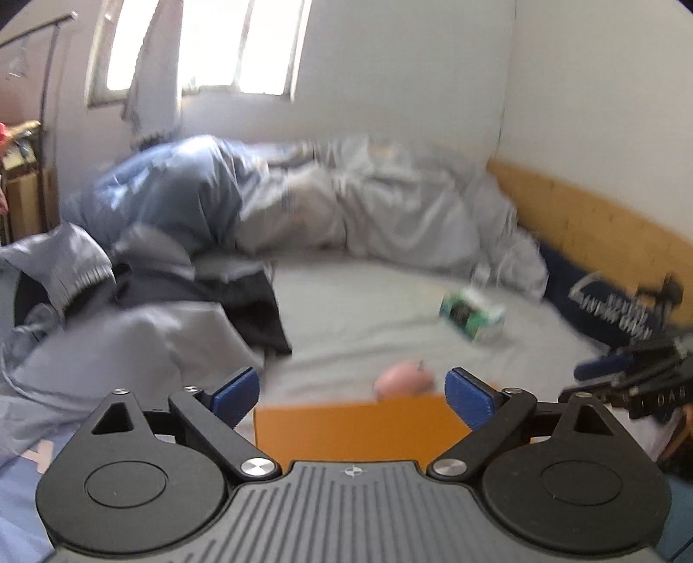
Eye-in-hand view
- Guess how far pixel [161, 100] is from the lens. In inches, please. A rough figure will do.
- Its depth is about 34 in.
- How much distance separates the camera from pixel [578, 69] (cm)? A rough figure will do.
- Depth: 91 cm.
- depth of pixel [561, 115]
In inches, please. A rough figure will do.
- Around 43 in.
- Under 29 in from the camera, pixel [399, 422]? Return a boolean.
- true
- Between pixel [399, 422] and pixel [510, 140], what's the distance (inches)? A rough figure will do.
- Just about 65 in.
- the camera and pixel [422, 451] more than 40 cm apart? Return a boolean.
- false
